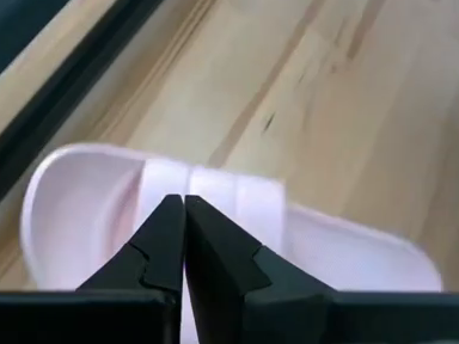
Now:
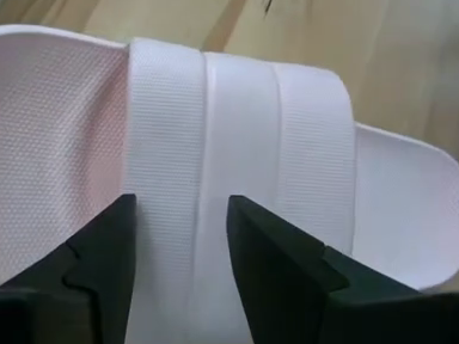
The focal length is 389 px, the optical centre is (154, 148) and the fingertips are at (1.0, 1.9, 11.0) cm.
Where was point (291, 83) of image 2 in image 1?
[245, 188]
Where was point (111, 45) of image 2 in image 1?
[136, 159]
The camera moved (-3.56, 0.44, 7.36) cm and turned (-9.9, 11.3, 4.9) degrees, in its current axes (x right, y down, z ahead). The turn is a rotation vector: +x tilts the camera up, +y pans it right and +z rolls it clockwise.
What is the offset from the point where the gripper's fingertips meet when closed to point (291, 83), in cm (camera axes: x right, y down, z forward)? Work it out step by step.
Same point in image 1: (245, 188)
Lens distortion: small
Corrected for the turn = (245, 188) rotated by (9.9, -11.3, -4.9) degrees = (167, 116)
Shift in x = 167 − 291 = -124 px
Pixels from centre = 167 − 154 = 13 px
Depth = (focal length × move right − pixels from centre × move ahead) / shift = (389 × (-3.56) − 13 × 7.36) / (-124) = (-1384.84 − 95.68) / (-124) = -1480.52 / (-124) = 11.9 cm
Right of the camera = (x − centre x) × depth / focal length = (291 − 154) × 11.9 / 389 = 4.2 cm
Down from the camera = (y − centre y) × depth / focal length = (83 − 148) × 11.9 / 389 = -2.0 cm
From the fingertips = (right, down, depth) − fingertips = (4.2, -2.0, 11.9) − (1.0, 1.9, 11.0) = (3.2, -3.9, 0.9) cm
Between the fingers? no
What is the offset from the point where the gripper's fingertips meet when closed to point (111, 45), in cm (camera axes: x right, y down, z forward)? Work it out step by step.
Same point in image 1: (136, 159)
Lens distortion: small
Corrected for the turn = (136, 159) rotated by (9.9, -11.3, -4.9) degrees = (55, 96)
Shift in x = 55 − 111 = -56 px
Pixels from centre = 55 − 154 = -99 px
Depth = (focal length × move right − pixels from centre × move ahead) / shift = (389 × (-3.56) − (-99) × 7.36) / (-56) = (-1384.84 − (-728.64)) / (-56) = -656.2 / (-56) = 11.7 cm
Right of the camera = (x − centre x) × depth / focal length = (111 − 154) × 11.7 / 389 = -1.3 cm
Down from the camera = (y − centre y) × depth / focal length = (45 − 148) × 11.7 / 389 = -3.1 cm
From the fingertips = (right, down, depth) − fingertips = (-1.3, -3.1, 11.7) − (1.0, 1.9, 11.0) = (-2.3, -5.0, 0.7) cm
Between the fingers? no
